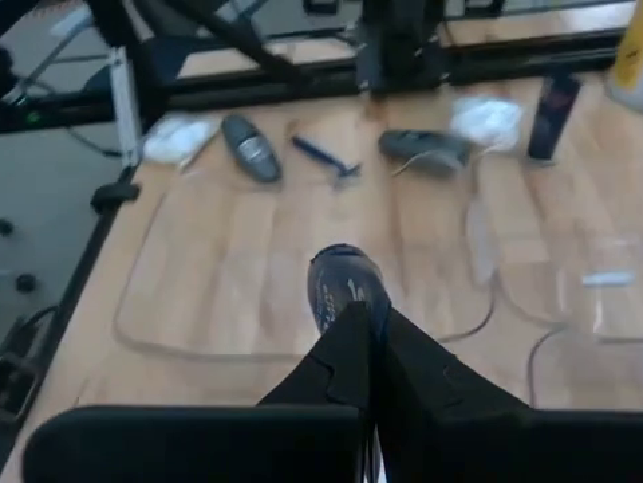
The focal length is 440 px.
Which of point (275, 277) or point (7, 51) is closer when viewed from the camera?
point (275, 277)

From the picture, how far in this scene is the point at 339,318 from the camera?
93mm

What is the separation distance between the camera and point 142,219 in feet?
1.702

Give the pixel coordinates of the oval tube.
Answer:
(342,277)

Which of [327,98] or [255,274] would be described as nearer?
[255,274]

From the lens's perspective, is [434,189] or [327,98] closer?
[434,189]

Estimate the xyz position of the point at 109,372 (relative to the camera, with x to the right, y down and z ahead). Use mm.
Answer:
(-192, 118, 394)

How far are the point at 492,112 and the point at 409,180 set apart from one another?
13.5 cm

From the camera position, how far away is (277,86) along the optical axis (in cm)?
63.0

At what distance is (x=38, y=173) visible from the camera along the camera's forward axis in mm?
2074

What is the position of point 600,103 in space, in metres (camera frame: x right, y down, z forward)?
(0.349, -0.172, 0.532)

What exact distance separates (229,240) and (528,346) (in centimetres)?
31.0

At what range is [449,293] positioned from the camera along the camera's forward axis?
1.292 feet

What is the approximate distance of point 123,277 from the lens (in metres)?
0.465

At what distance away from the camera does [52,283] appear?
1.602 m

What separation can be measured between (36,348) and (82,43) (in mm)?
3267

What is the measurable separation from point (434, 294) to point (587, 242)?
15.8 centimetres

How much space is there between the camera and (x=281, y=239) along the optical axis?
46.4cm
